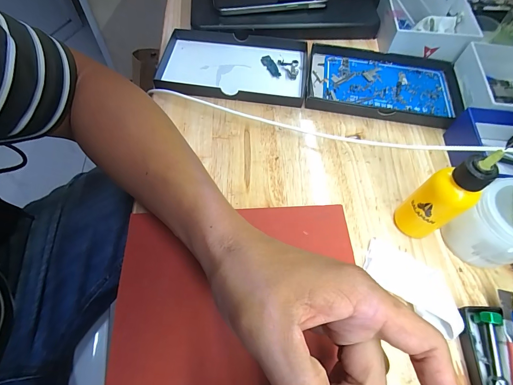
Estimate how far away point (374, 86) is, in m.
0.35
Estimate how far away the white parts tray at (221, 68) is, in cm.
36.9
